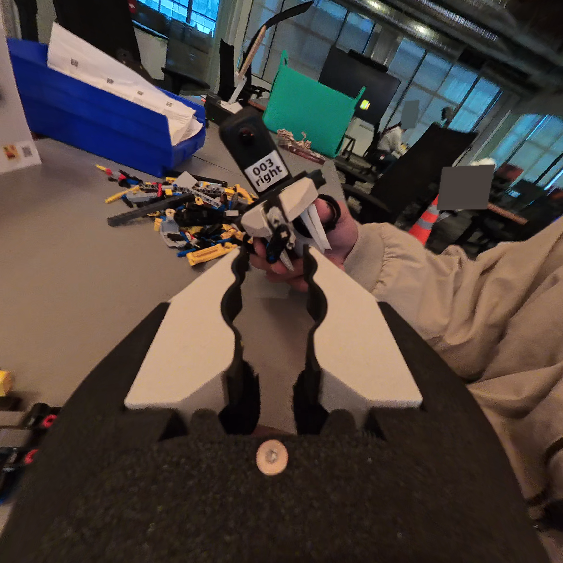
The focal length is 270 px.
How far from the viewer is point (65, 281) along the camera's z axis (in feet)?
0.763

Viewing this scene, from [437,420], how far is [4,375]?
0.209 meters

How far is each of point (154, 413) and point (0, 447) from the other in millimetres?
134

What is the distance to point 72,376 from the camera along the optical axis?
0.180 m

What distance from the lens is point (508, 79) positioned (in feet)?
15.915

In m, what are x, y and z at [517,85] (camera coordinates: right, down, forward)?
(4.356, -3.651, 4.861)

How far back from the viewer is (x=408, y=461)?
2.00 inches

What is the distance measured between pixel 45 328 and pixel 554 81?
674.6cm

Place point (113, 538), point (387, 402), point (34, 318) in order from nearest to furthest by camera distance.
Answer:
point (113, 538)
point (387, 402)
point (34, 318)

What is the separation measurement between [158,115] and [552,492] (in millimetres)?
589

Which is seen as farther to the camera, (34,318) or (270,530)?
(34,318)

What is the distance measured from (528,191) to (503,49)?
2.326 metres

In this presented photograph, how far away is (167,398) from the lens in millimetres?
64

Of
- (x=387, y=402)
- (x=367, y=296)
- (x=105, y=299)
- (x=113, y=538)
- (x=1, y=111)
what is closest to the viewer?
(x=113, y=538)

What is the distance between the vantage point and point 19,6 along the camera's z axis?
1.495 ft

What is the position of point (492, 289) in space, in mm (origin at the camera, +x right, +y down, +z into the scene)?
(264, 9, 337)

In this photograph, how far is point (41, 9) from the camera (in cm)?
301.6

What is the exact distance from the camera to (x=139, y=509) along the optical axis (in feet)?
0.145

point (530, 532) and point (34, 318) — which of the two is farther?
point (34, 318)

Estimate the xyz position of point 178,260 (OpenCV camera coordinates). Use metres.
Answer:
(-0.122, -0.026, 0.310)

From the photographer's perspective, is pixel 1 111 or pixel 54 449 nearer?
pixel 54 449

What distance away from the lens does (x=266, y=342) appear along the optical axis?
0.871 feet
